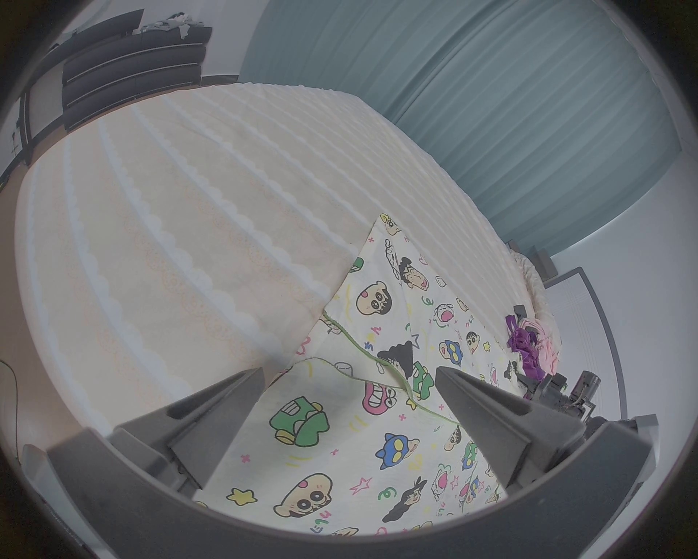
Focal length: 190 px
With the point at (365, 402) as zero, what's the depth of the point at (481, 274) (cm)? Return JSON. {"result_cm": 34.0}
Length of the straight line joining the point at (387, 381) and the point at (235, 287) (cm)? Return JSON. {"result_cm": 18.0}
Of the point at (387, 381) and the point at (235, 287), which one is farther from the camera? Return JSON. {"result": "point at (387, 381)"}
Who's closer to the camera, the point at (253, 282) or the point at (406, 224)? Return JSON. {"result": "point at (253, 282)"}
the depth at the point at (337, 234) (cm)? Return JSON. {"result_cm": 25.0}
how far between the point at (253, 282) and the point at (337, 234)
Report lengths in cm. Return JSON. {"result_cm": 12.9}
